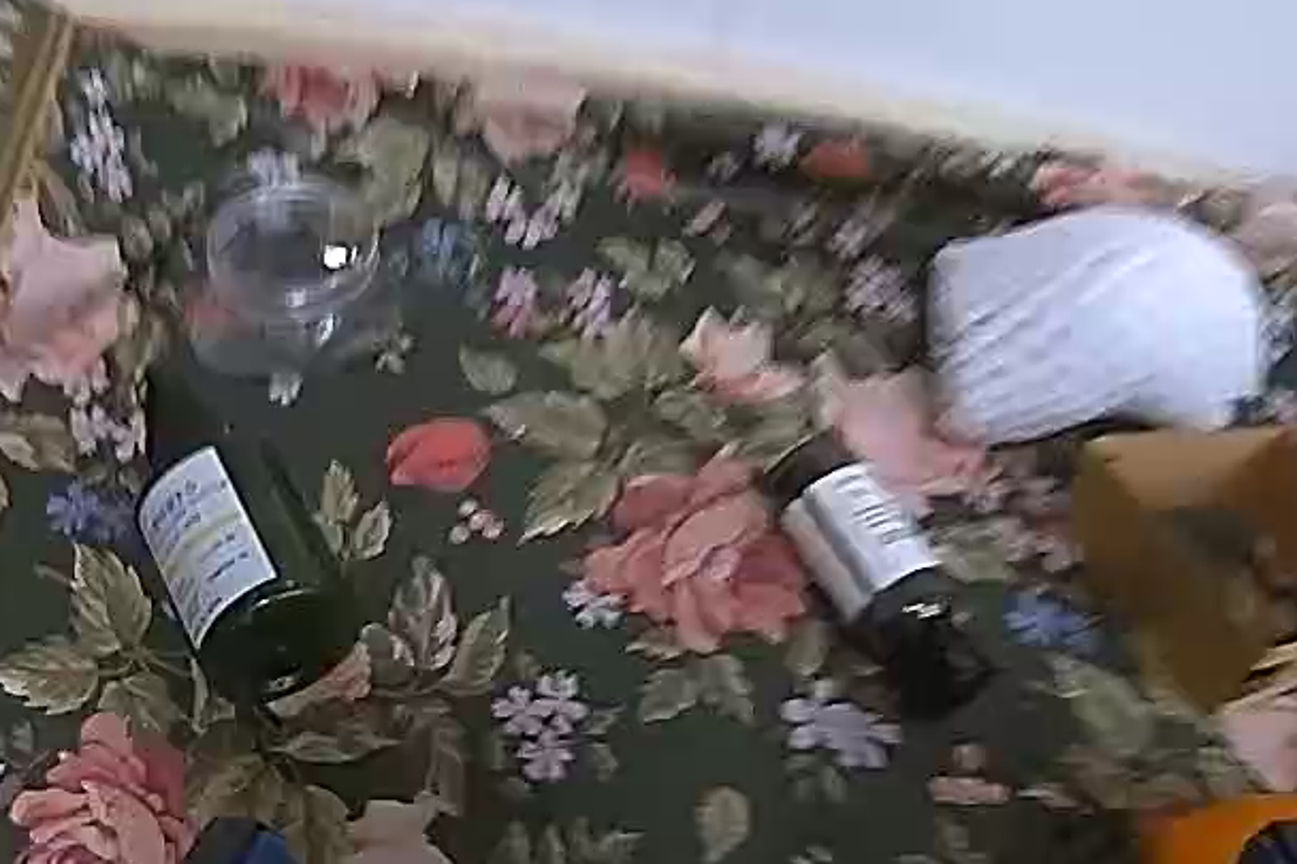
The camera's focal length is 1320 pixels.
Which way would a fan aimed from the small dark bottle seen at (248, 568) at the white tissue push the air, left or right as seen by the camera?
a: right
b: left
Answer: a
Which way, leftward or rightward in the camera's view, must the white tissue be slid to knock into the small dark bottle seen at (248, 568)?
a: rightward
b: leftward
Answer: b
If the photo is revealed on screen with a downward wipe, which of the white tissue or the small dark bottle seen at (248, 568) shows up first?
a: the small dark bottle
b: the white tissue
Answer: b
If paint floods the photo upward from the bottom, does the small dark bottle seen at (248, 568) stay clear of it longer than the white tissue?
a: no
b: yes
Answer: a
